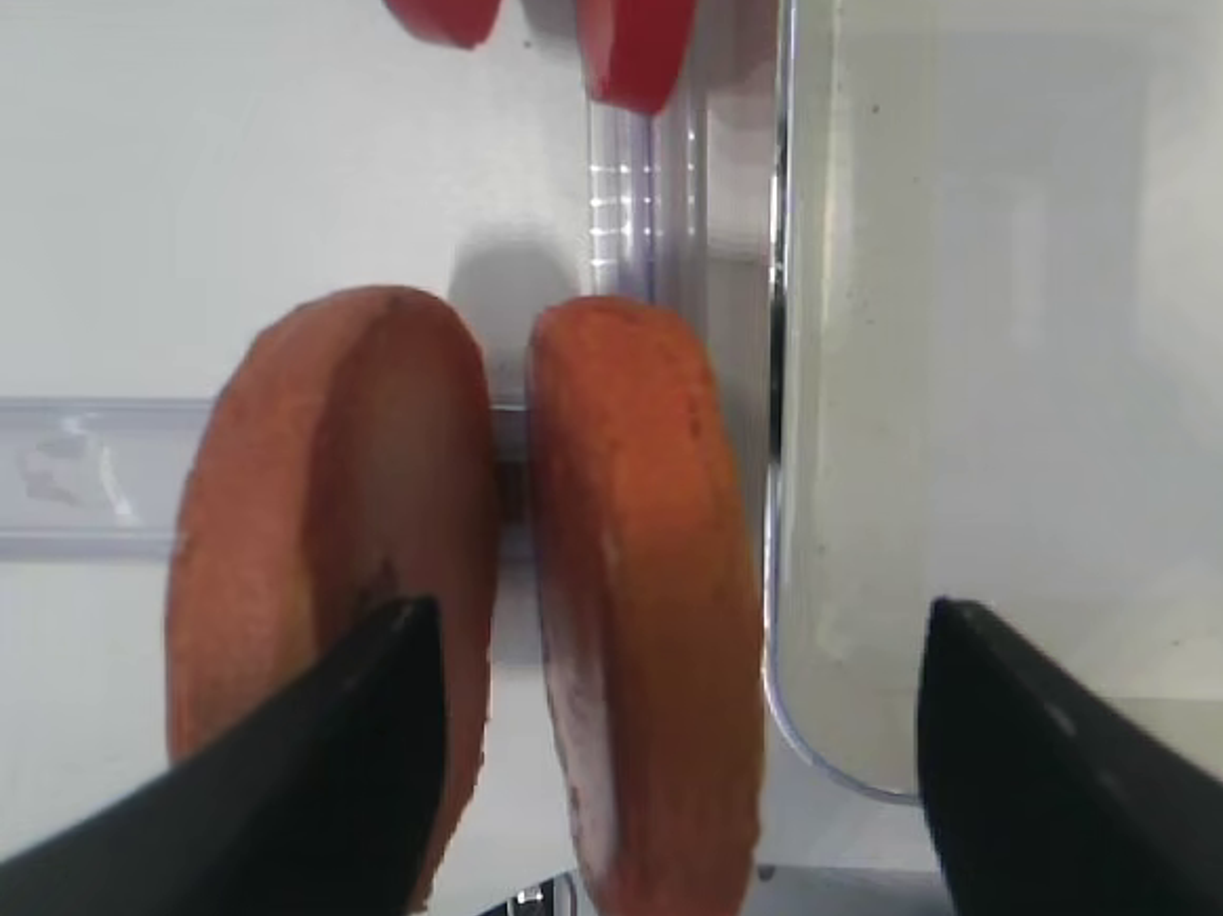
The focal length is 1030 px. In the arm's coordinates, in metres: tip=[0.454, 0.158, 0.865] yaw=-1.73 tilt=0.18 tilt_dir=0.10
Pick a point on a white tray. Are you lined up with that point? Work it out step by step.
White tray: pixel (792, 470)
Where the gripper would land: (684, 641)
Offset right in the image ~ 0.019 m
Offset up in the image ~ -0.002 m
Image right, in the arm's axes = (cos(yaw), sin(yaw)) = (cos(-1.73), sin(-1.73)) = (-0.159, -0.987)
Image up, in the arm's axes = (-sin(yaw), cos(yaw)) = (0.987, -0.159)
Move = offset right * image right + offset up * image up = 0.019 * (-0.159, -0.987) + (-0.002) * (0.987, -0.159) = (-0.005, -0.018) m
Target = tip + move = (0.454, 0.158) + (-0.005, -0.018) = (0.449, 0.140) m
Distance to move = sqrt((-0.005)**2 + (-0.018)**2) = 0.019 m
Lined up (within 0.02 m)? 0.019 < 0.02, so yes
